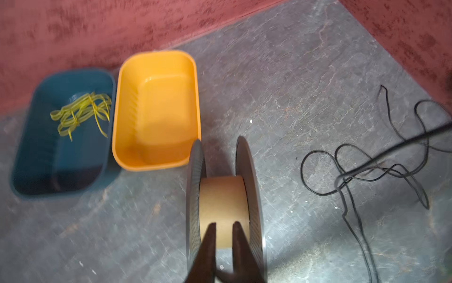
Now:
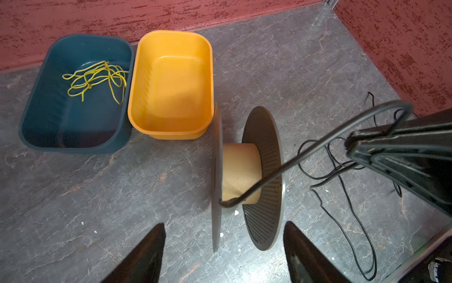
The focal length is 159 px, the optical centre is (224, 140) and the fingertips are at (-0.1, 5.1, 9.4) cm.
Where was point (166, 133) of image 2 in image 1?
[152, 166]
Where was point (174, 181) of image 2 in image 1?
[168, 212]
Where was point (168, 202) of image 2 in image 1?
[163, 235]
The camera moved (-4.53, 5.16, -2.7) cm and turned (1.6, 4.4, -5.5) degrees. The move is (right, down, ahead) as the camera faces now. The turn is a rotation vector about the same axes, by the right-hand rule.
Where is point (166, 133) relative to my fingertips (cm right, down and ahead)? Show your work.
In image 1: (152, 166)
Lens distortion: small
Corrected for the turn = (152, 166) rotated by (-1.6, -4.4, 5.5) degrees = (134, 164)
Parallax in x = 134 - 166 = -32 px
Pixels from centre = 134 - 224 = -90 px
Depth = (focal length * move right - pixels from centre * move ahead) / parallax = (159 * (-4.53) - (-90) * (-2.7)) / (-32) = (-720.27 - 243) / (-32) = -963.27 / (-32) = 30.1 cm
Right of the camera = (x - centre x) * depth / focal length = (166 - 224) * 30.1 / 159 = -11.0 cm
Down from the camera = (y - centre y) * depth / focal length = (133 - 140) * 30.1 / 159 = -1.3 cm
From the fingertips = (right, down, depth) - fingertips = (-11.0, -1.3, 30.1) - (-0.1, 5.1, 9.4) = (-10.9, -6.4, 20.7) cm
Between the fingers? no
